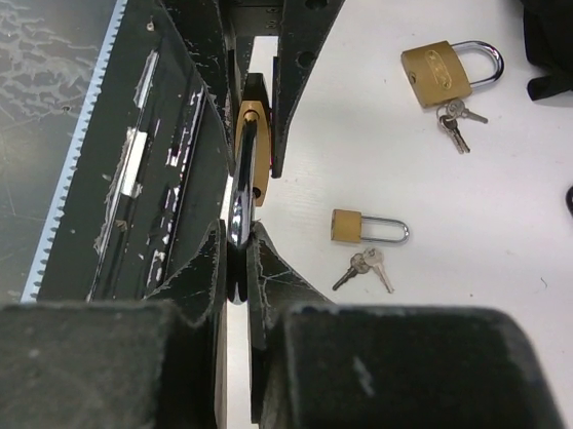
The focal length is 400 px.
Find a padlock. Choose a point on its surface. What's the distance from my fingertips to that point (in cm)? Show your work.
Where the fingertips would meet: at (239, 229), depth ~ 14.9 cm
Padlock: at (434, 70), depth ~ 41.4 cm
Ahead = object depth - fingertip depth = 41.4 - 14.9 = 26.5 cm
Right of the fingertips ~ 20.0 cm
Down from the fingertips ~ -13.5 cm
Total distance = sqrt(ahead**2 + right**2 + down**2) = sqrt(26.5**2 + 20.0**2 + (-13.5)**2) = 35.8 cm
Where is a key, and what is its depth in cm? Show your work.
Position in the image: (448, 123)
Edge pixels: (442, 115), (468, 152)
Size in pixels = sqrt((468 - 442)**2 + (152 - 115)**2) = 45 px
Actual size ~ 4.5 cm
Depth = focal length * actual size / size in pixels = 400 * 4.5 / 45 = 40.0 cm
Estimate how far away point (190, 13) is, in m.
0.14
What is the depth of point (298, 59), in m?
0.17
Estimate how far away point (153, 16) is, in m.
0.46
